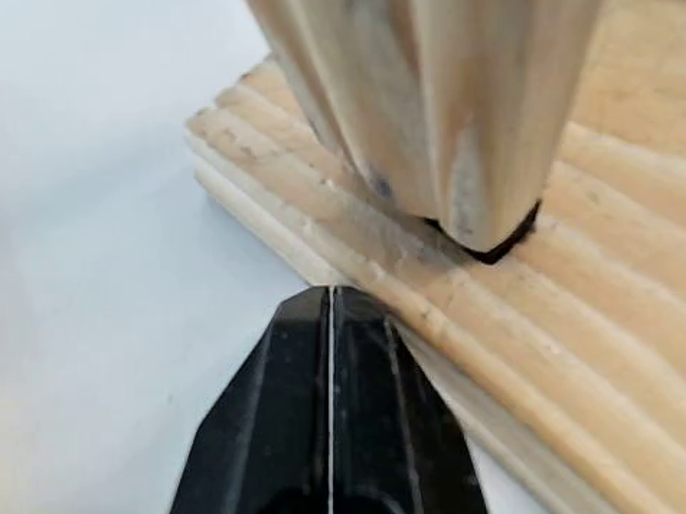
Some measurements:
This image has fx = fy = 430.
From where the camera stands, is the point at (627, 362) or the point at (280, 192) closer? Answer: the point at (627, 362)
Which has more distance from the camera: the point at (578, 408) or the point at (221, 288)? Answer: the point at (221, 288)
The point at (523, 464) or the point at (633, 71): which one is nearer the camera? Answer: the point at (523, 464)
